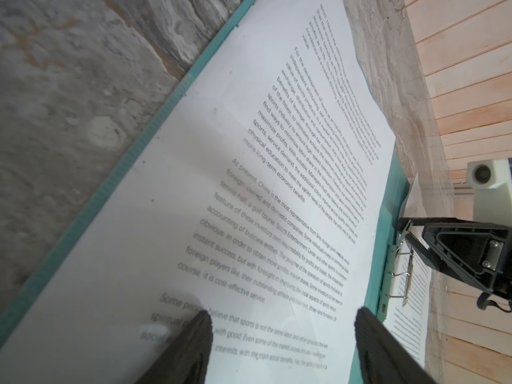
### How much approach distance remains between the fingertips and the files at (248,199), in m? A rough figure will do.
0.04 m

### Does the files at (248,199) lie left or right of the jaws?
Left

